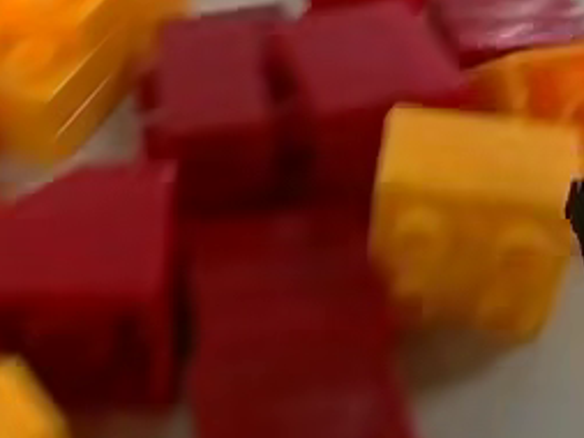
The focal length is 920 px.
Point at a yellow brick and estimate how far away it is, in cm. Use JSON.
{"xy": [469, 236], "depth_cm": 13.7}
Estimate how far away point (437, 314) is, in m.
0.149
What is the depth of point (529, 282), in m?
0.138
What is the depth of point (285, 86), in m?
0.166
